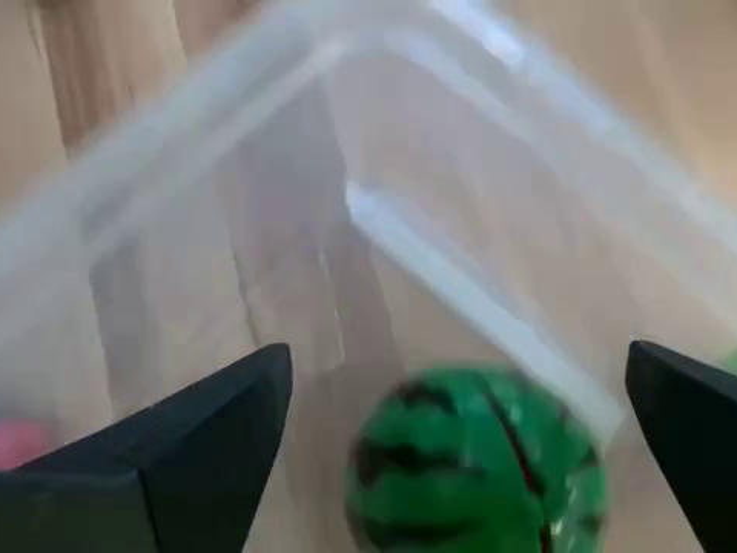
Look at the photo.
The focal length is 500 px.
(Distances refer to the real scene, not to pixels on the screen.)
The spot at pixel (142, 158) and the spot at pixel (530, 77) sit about 14.5 centimetres from each other.
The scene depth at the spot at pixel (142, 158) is 17.4 centimetres.
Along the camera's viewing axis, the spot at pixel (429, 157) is 17.9 centimetres out.
